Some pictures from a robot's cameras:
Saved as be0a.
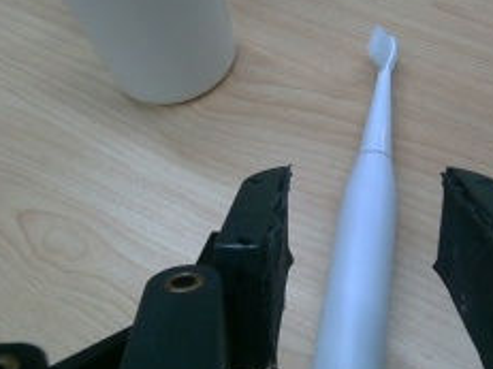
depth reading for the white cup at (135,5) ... 206 mm
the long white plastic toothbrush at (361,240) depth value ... 176 mm
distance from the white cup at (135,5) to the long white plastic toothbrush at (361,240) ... 137 mm
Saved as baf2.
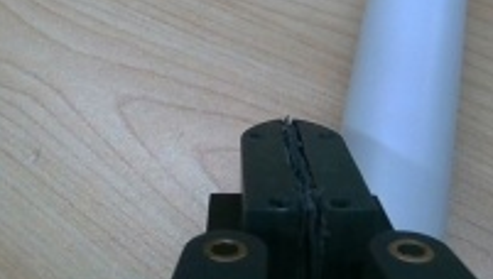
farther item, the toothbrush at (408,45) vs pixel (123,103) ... pixel (123,103)
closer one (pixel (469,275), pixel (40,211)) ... pixel (469,275)
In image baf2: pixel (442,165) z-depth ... 121 mm
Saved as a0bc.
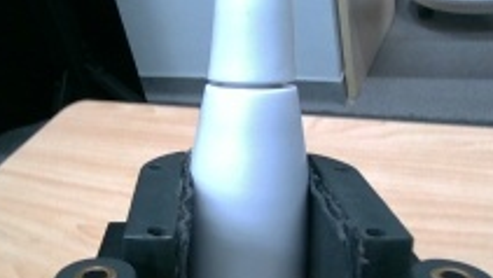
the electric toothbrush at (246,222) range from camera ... 90 mm
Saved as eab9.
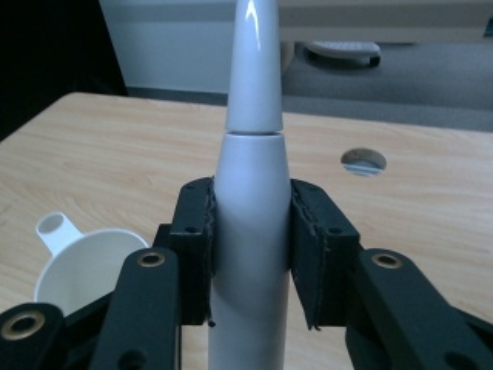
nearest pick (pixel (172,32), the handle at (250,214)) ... the handle at (250,214)
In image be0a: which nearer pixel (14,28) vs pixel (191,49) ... pixel (191,49)
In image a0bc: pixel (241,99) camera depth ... 90 mm
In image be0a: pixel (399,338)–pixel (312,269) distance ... 45 mm
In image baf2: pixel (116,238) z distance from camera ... 131 mm
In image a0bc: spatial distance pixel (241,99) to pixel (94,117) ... 499 mm
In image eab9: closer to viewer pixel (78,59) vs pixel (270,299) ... pixel (270,299)
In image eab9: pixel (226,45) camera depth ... 1322 mm
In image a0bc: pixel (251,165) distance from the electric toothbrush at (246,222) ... 10 mm
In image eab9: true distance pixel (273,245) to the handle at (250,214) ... 11 mm
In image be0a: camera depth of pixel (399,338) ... 172 mm
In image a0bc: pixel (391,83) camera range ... 1554 mm
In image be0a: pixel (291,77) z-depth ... 255 mm
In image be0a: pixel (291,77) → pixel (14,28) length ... 193 mm
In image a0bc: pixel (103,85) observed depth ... 1415 mm
